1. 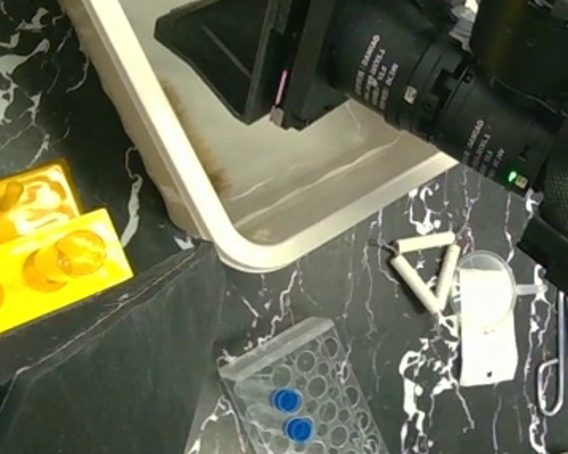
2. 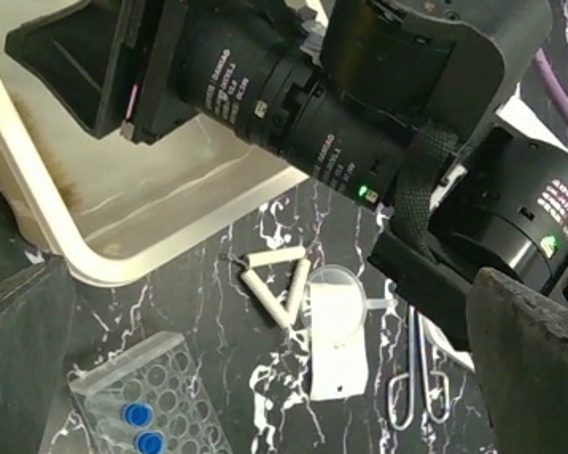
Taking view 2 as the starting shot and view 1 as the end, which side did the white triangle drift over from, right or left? Left.
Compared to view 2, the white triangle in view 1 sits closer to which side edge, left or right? Right.
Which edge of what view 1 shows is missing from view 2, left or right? Left.
